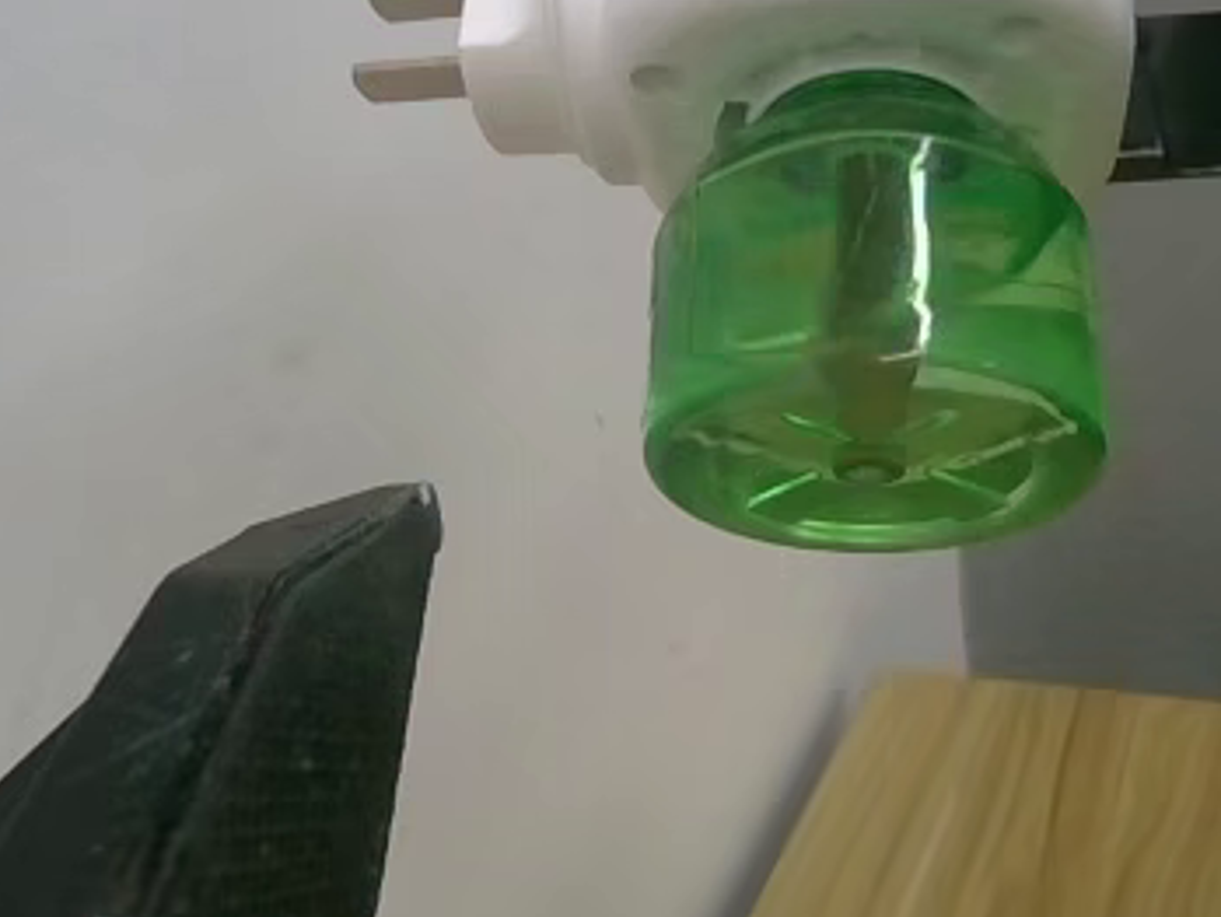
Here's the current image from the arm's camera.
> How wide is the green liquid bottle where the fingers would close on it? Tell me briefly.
The width across the green liquid bottle works out to 3.6 centimetres.
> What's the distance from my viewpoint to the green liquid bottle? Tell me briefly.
In camera coordinates, the green liquid bottle has a depth of 10.3 centimetres.
